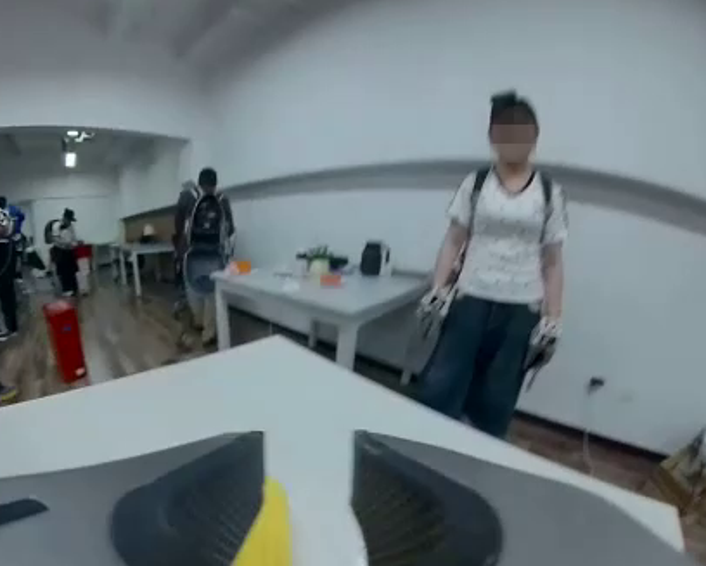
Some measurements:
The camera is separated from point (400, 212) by 5.8 ft.
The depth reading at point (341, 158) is 6.1 ft.
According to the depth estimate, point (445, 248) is 3.6 ft from the camera.
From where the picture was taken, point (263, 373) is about 1.5 ft away.
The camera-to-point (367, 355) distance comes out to 6.9 ft.
